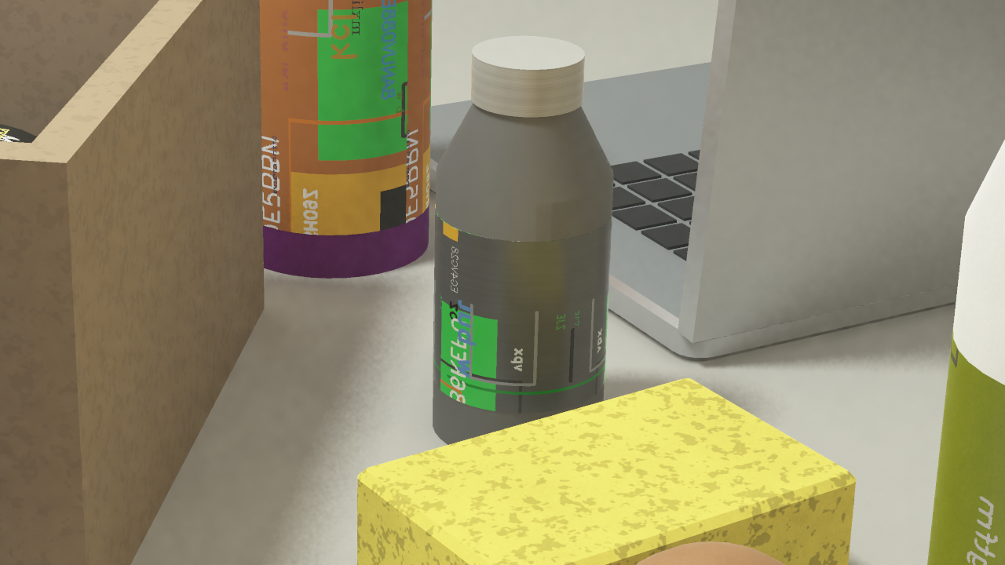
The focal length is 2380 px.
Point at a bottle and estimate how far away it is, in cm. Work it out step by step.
Location: (520, 245)
Opposite edges: (435, 239), (610, 242)
Size in pixels = √((610 - 435)² + (242 - 239)²) = 175 px
Physical size ≈ 4.7 cm
Depth = focal length · physical size / size in pixels = 2380 · 4.7 / 175 = 63.9 cm
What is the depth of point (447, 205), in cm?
63.5
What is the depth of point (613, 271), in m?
0.748
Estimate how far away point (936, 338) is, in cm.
73.5
